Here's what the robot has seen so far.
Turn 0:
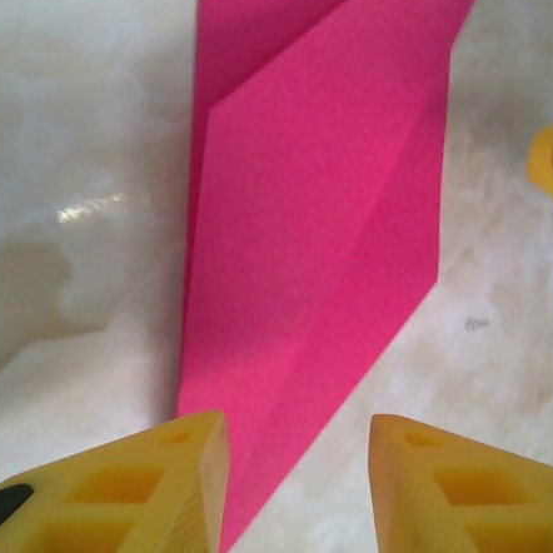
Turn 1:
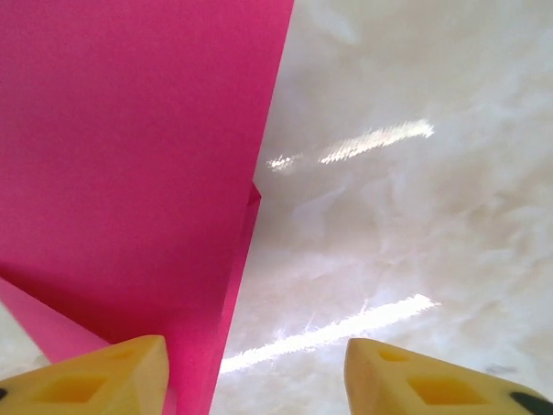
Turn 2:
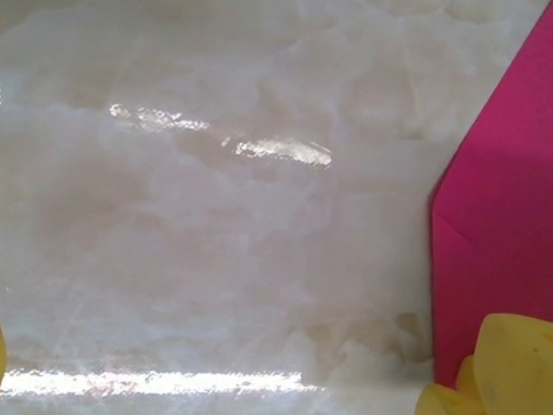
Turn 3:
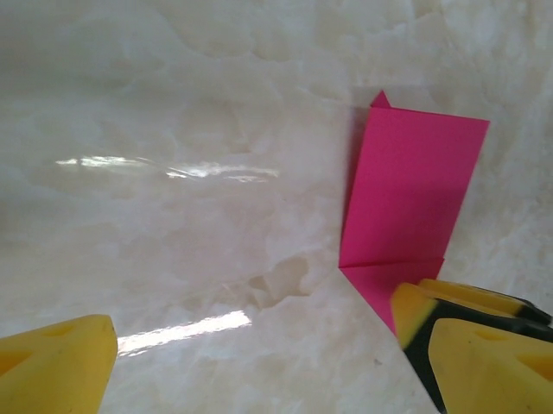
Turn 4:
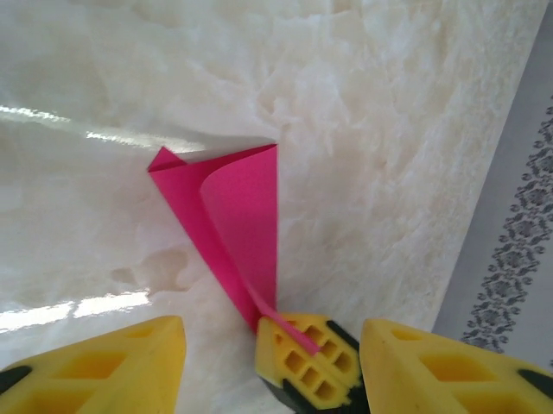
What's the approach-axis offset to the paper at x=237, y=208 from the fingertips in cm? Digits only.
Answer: 10.6
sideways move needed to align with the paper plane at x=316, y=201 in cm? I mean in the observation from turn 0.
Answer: right 0.5
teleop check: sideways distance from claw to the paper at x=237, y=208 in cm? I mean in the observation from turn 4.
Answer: left 2.0
